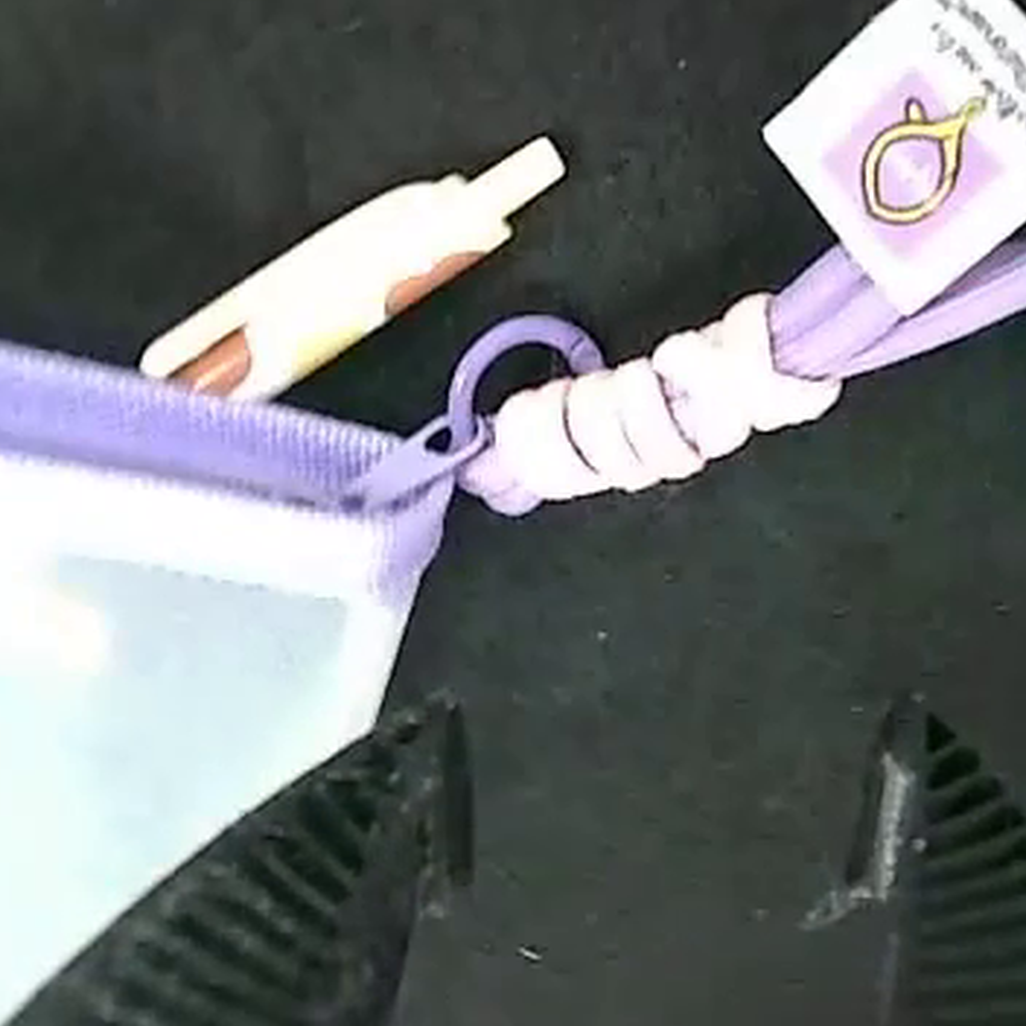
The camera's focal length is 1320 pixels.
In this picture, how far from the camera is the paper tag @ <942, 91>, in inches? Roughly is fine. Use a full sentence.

The depth of the paper tag @ <942, 91> is 6in.

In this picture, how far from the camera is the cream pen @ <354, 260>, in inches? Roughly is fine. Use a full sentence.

The depth of the cream pen @ <354, 260> is 7in.

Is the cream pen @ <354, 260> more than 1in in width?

No.

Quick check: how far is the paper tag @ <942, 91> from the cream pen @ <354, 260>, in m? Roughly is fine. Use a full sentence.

distance from the paper tag @ <942, 91> to the cream pen @ <354, 260> is roughly 0.08m

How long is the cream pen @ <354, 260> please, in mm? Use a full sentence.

The longest side of the cream pen @ <354, 260> is approximately 57mm.

